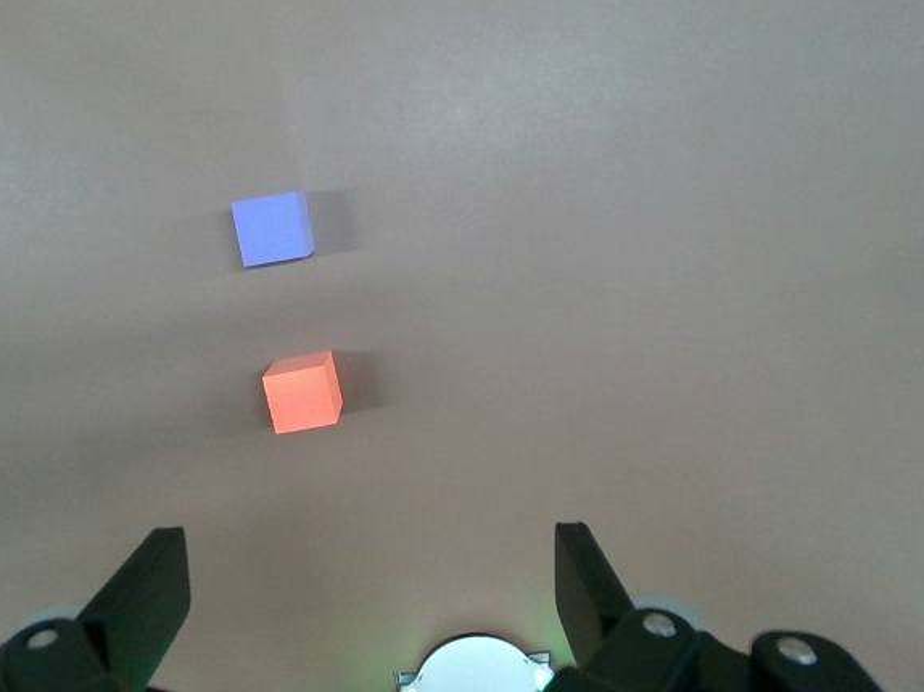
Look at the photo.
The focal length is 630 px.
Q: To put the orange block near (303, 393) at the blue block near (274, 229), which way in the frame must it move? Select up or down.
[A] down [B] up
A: B
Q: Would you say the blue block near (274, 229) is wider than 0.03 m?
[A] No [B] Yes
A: B
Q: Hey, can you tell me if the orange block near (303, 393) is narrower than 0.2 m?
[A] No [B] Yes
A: B
